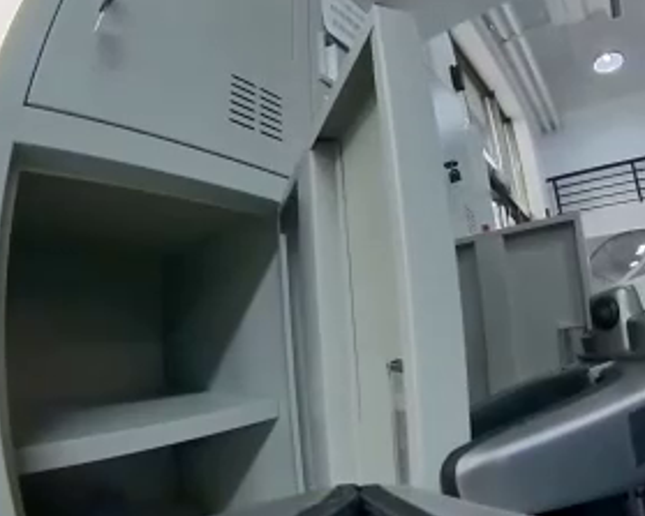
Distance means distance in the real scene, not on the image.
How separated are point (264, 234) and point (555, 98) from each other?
777.7cm

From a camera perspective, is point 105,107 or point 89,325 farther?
point 89,325

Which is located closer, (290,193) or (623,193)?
(290,193)

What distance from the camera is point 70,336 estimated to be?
51.4cm

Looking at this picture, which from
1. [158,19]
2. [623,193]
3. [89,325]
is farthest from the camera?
[623,193]

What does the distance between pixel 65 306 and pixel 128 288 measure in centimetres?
11.6

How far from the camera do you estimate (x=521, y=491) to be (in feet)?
0.268

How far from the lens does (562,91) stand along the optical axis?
5703 mm

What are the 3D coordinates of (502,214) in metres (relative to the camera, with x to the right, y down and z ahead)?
(2.206, -0.596, 4.029)

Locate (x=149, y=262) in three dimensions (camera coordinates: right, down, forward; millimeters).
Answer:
(-328, 2, 637)

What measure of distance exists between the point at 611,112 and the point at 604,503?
7.960m

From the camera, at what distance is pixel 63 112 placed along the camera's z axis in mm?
230

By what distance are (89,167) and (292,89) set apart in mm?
258

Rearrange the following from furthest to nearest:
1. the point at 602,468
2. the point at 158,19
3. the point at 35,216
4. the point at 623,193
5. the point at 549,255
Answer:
the point at 623,193 > the point at 549,255 > the point at 35,216 > the point at 158,19 > the point at 602,468

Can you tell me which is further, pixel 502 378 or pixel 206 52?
pixel 502 378

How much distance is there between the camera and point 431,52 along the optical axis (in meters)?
2.285

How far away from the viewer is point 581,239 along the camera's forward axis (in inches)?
16.21

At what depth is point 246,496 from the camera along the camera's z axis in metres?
0.404

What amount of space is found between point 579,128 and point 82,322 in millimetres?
7902

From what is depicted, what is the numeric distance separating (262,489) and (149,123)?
42.0 cm

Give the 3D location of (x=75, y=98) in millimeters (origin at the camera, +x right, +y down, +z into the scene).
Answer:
(-189, -128, 238)

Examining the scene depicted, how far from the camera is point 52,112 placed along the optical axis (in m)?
0.224

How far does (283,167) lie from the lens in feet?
1.258
